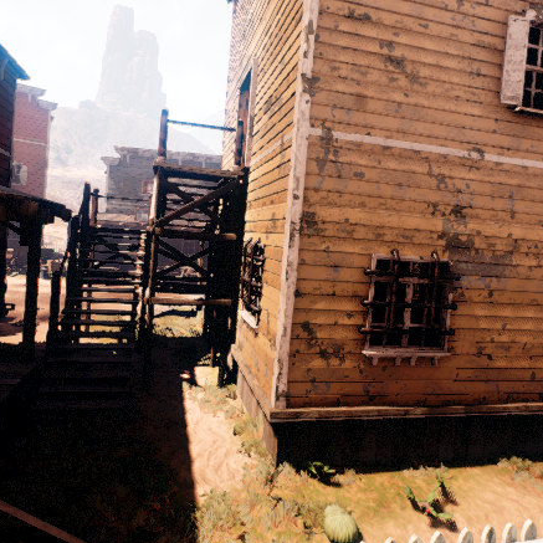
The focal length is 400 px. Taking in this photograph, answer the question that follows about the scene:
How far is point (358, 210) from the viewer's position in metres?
5.87

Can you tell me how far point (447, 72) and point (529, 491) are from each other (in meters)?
6.40

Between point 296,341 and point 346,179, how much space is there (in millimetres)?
2459

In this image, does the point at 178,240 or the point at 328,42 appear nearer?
the point at 328,42

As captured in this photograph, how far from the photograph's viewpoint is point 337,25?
18.0 ft

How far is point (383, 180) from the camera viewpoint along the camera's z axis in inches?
233

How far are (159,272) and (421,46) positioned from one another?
804 centimetres

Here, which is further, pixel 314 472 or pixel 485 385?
pixel 485 385

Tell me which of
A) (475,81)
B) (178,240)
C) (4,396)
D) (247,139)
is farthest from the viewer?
(178,240)

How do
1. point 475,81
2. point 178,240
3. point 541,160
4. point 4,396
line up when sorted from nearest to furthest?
point 4,396 → point 475,81 → point 541,160 → point 178,240

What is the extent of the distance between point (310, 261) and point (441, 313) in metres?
2.41

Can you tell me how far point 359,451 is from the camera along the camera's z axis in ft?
21.1

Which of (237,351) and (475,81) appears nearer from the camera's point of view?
(475,81)

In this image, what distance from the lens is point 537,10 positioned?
6.28 metres

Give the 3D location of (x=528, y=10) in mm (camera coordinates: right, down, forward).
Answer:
(4076, -4160, 6241)

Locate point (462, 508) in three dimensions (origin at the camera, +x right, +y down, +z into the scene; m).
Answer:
(2.57, 3.17, 5.68)

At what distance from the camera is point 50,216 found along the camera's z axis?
633 cm

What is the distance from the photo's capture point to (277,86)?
6652 mm

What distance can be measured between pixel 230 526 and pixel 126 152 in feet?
87.0

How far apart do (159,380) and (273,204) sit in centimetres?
516

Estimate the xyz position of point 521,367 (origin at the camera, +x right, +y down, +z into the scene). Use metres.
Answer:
(4.17, 1.57, 6.94)

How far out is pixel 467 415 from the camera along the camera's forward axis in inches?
272

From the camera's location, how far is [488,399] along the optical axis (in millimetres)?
6840
